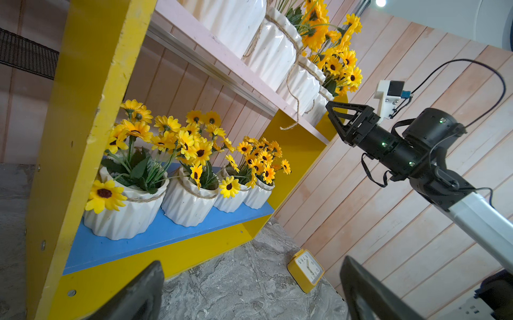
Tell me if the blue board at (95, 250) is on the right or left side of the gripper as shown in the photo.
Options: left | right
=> left
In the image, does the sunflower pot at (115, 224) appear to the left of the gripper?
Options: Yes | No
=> Yes
